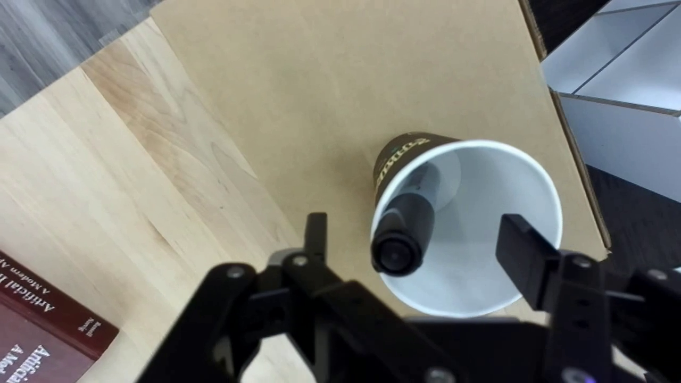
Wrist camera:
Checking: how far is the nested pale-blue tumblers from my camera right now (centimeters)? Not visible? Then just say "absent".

absent

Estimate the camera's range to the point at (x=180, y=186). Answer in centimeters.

36.4 centimetres

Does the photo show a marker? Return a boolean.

True

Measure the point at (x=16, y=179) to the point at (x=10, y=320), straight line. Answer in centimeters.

12.9 centimetres

